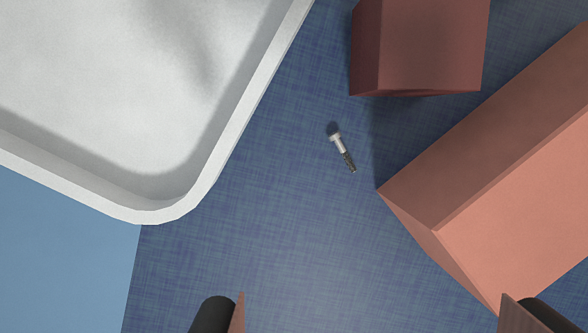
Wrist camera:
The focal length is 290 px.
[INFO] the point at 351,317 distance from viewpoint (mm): 183
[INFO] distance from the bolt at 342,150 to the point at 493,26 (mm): 107
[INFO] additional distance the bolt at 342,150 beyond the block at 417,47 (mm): 43
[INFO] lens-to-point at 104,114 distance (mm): 147
